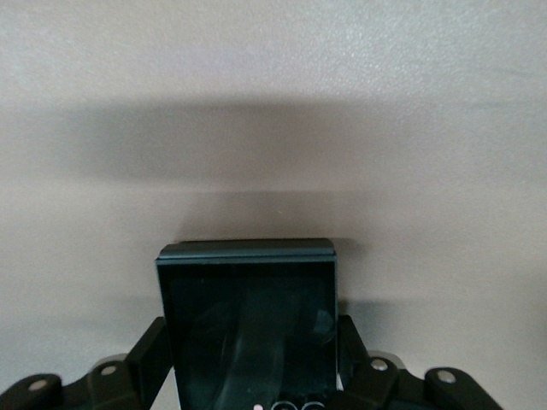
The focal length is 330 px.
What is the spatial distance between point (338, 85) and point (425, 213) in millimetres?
61

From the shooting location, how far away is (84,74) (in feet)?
0.412

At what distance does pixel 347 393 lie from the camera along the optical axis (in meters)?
0.088

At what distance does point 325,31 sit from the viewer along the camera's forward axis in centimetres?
11.4

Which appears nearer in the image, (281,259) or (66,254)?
(281,259)

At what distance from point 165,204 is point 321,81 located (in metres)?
0.080

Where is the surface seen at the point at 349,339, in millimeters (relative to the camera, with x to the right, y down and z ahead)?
(29, 52, 129)

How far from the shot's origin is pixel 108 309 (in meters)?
0.160

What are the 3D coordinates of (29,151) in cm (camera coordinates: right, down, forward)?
(-10.3, -2.3, 13.8)

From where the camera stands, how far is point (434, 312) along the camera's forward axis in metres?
0.145

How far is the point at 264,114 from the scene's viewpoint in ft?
0.410

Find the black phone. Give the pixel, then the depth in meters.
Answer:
[248, 320], 0.134 meters

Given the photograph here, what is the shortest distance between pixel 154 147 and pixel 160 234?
0.125 ft

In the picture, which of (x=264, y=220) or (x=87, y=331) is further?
(x=87, y=331)

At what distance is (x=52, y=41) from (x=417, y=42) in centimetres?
13.3

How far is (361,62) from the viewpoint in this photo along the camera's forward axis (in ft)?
0.381

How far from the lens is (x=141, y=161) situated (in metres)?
0.135
